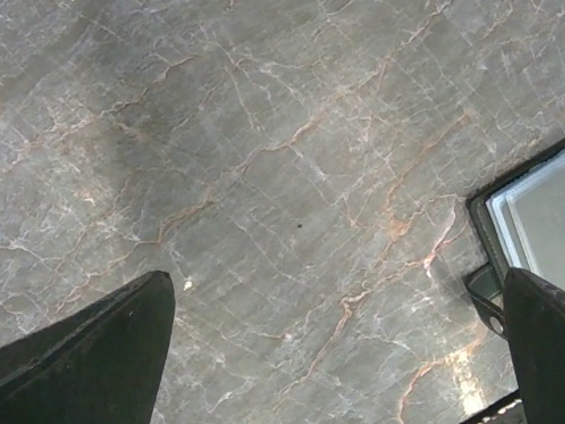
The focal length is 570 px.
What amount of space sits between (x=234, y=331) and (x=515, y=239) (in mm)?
153

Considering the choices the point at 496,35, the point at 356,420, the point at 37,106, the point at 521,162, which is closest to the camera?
the point at 37,106

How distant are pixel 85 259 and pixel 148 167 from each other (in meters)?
0.050

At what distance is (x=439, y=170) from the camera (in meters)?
0.285

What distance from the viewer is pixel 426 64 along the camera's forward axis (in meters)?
0.268

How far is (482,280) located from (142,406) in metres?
0.226

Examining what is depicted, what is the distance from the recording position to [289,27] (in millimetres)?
252

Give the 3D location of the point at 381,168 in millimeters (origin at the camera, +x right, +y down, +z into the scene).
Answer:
(49, -21, 278)

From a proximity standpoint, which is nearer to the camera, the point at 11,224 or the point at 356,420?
the point at 11,224

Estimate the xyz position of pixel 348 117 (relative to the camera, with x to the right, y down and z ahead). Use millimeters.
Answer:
(32, -45, 268)

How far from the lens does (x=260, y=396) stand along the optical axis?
300mm

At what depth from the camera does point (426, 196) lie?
28.8 centimetres

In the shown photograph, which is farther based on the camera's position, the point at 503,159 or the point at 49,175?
the point at 503,159

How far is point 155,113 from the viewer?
251mm

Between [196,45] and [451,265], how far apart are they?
17.1 cm

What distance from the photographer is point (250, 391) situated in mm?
298

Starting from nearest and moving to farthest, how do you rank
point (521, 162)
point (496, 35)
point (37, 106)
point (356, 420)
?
point (37, 106)
point (496, 35)
point (521, 162)
point (356, 420)

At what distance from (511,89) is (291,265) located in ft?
0.467

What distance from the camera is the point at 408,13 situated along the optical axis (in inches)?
10.23

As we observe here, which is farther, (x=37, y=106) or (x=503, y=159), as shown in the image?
(x=503, y=159)

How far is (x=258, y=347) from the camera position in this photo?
29.2 cm

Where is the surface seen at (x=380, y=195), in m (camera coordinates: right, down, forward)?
(0.049, -0.008, 0.282)
